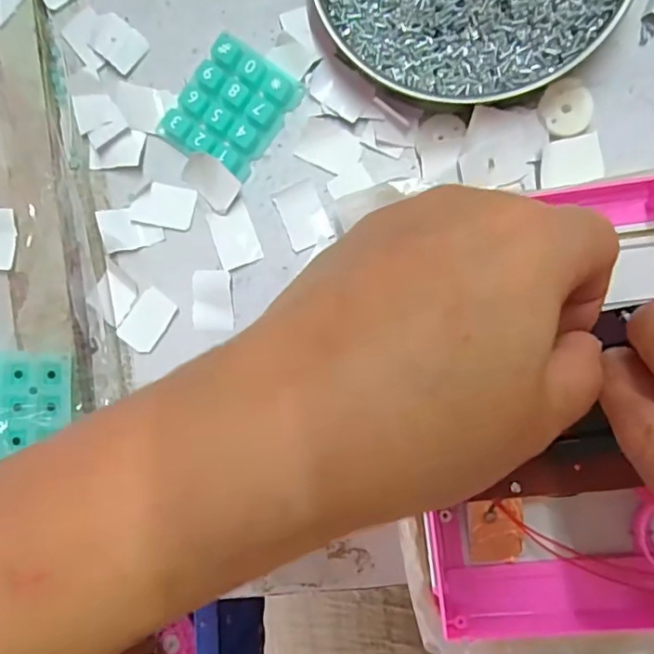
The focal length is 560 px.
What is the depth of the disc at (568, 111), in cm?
24.6
